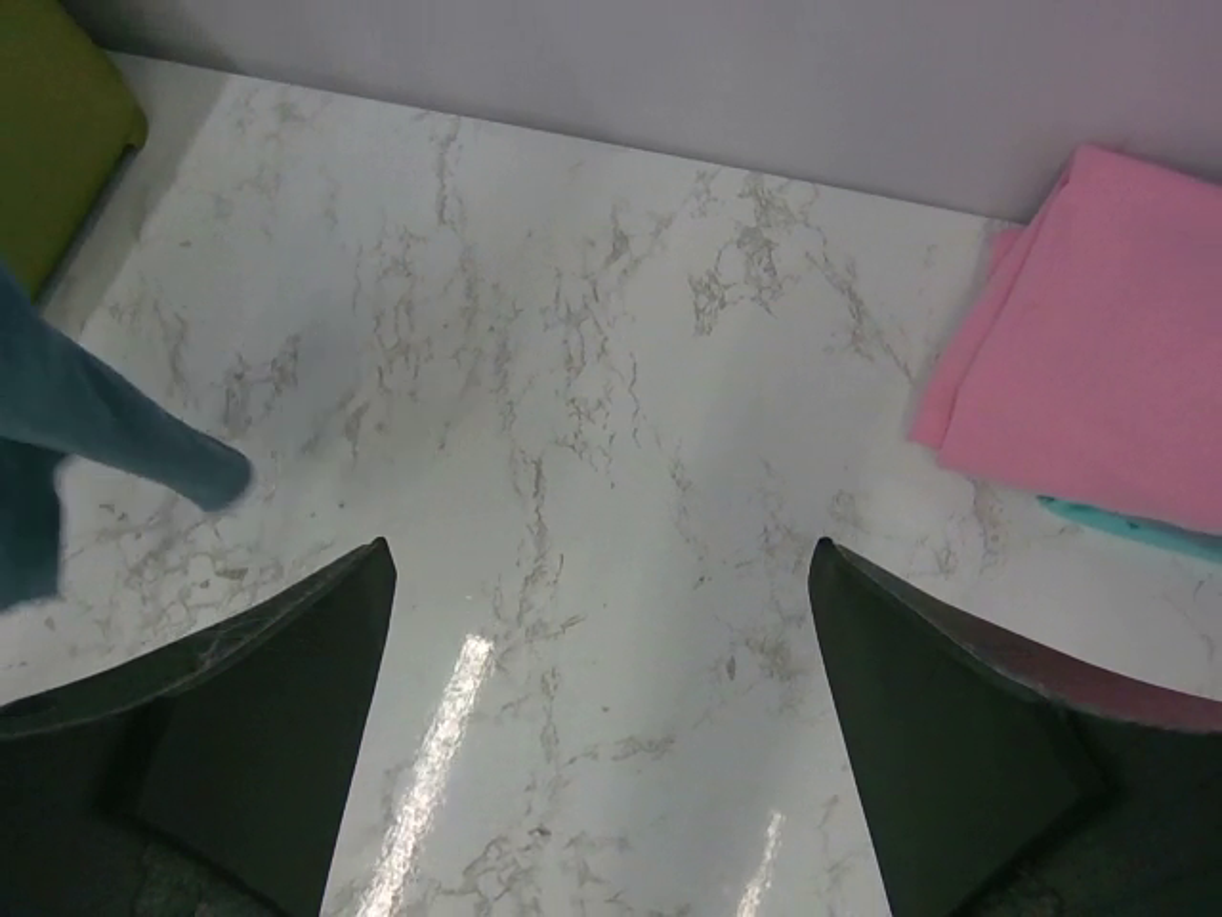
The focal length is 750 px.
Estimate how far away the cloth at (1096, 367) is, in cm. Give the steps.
Actual span: about 19.0 cm
Edge pixels: (1062, 497), (1150, 164)
Apparent span = sqrt((1150 - 1062)^2 + (497 - 164)^2) = 344 px
Distance = focal length * actual span / apparent span = 750 * 19.0 / 344 = 41.4 cm
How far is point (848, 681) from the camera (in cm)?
12.8
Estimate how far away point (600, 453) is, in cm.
50.8
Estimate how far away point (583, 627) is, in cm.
47.6
